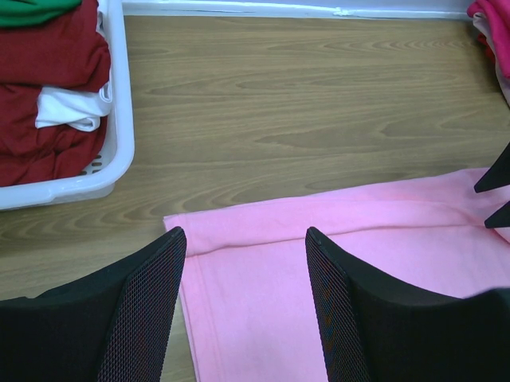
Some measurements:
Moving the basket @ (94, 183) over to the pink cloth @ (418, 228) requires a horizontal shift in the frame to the right.
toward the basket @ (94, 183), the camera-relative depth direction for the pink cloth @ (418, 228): closer
